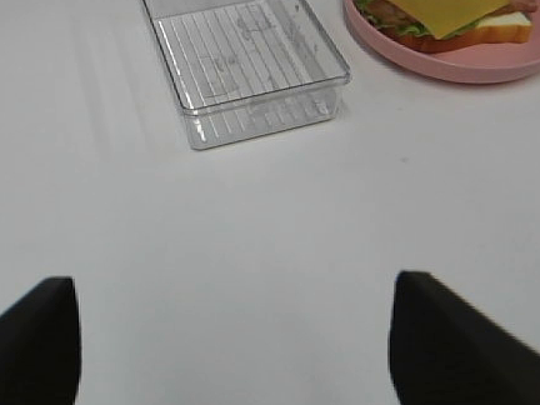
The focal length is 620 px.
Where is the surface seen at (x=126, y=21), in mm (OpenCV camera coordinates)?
(-135, -170, 566)

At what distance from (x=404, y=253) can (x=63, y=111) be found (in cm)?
28.8

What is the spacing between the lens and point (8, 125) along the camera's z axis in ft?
1.578

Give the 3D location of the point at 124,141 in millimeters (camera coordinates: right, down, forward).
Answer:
(-114, -47, 477)

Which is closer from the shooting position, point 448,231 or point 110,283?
point 110,283

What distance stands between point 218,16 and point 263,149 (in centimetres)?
17.2

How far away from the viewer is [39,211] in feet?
1.423

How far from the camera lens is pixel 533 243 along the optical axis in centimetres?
43.7

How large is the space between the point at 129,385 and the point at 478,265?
23.6cm

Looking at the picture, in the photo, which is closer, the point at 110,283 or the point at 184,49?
the point at 110,283

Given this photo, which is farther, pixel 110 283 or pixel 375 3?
pixel 375 3

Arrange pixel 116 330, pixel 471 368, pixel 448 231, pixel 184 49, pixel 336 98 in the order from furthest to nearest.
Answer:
pixel 184 49 > pixel 336 98 > pixel 448 231 > pixel 116 330 > pixel 471 368

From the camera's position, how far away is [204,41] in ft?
1.813

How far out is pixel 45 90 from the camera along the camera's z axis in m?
0.507

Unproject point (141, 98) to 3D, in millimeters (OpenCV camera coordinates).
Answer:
(-107, -87, 507)

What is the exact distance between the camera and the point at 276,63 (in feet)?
1.764

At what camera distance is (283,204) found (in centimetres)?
44.8

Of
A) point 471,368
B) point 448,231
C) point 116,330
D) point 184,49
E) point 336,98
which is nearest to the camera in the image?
point 471,368

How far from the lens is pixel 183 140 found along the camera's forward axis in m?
0.480

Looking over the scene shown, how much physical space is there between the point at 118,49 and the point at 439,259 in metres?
0.327

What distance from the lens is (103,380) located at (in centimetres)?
36.5

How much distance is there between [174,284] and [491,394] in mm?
333

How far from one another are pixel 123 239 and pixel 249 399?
0.452 ft
